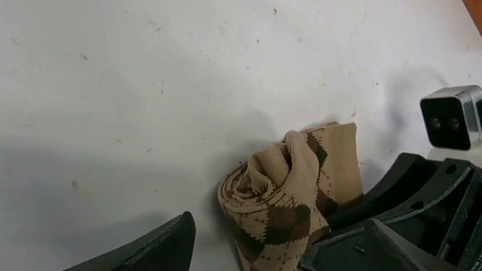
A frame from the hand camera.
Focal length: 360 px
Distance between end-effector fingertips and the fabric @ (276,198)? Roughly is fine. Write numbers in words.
Twenty-nine millimetres
